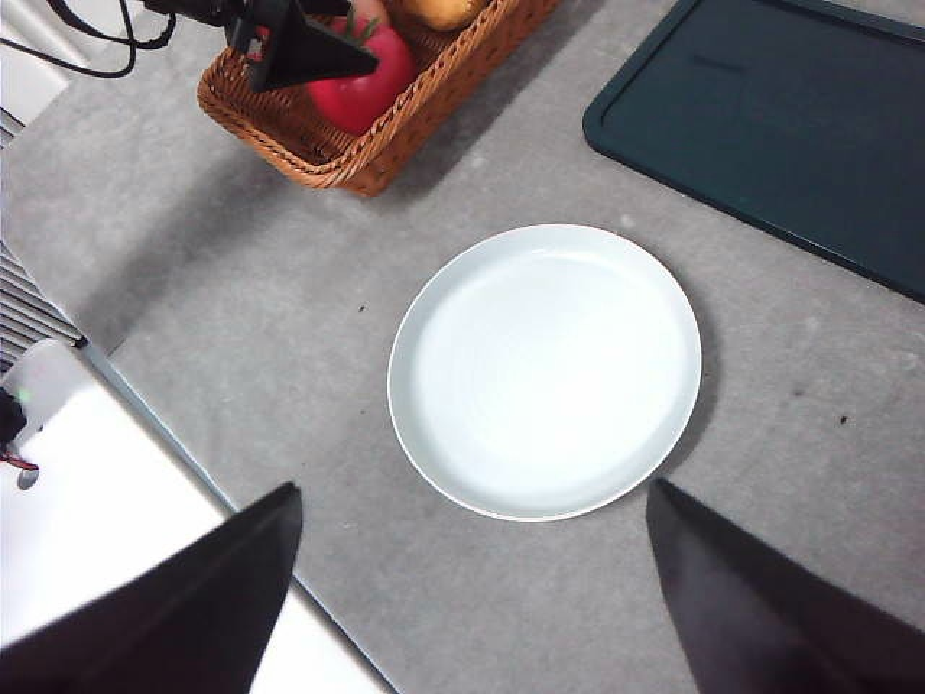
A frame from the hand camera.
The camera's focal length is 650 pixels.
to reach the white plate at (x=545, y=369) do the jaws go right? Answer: yes
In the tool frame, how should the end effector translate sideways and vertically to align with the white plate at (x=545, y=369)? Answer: right 4.3 cm, then down 8.3 cm
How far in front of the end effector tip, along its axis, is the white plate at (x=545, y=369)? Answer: about 25.4 cm
